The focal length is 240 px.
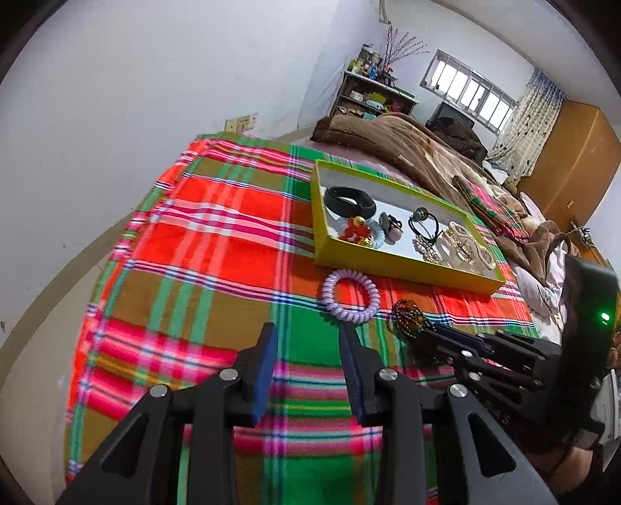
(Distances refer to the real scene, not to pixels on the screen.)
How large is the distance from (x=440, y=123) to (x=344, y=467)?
8.505 feet

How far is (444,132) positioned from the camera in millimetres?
1720

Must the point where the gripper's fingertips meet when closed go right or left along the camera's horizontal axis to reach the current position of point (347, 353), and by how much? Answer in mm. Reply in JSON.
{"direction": "right", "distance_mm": 18}

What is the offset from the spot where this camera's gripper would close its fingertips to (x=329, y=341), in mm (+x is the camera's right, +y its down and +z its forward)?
(17, 19, 36)

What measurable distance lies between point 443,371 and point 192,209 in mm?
276

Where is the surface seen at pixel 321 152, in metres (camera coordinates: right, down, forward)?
(0.026, -0.193, 0.369)

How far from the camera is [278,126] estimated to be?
4.426 ft

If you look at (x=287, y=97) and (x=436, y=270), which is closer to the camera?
(x=436, y=270)

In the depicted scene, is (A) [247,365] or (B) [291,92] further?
(B) [291,92]

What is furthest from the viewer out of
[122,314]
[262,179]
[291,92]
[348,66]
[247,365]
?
[348,66]

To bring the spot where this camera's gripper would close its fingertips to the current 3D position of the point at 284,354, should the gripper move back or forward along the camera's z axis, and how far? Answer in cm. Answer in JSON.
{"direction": "forward", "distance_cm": 2.0}

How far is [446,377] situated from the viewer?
0.17 meters

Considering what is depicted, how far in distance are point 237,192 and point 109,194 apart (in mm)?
676

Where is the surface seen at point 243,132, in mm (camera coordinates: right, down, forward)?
(-329, -702, 1070)

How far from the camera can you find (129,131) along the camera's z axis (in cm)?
49.9

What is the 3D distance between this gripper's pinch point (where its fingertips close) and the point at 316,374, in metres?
0.04

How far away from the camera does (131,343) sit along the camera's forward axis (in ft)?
0.38

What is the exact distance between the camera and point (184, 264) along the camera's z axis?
166 millimetres

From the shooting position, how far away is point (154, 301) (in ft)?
0.46

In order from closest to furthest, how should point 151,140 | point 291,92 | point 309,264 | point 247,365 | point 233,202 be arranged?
point 247,365 < point 309,264 < point 233,202 < point 151,140 < point 291,92

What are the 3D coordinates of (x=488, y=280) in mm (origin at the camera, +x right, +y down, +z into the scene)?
(229, 17, 236)

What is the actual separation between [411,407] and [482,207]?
0.81 meters

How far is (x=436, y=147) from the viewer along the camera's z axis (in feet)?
3.03

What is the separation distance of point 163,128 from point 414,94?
7.961ft

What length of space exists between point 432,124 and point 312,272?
2496 millimetres

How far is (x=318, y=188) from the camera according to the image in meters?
0.23
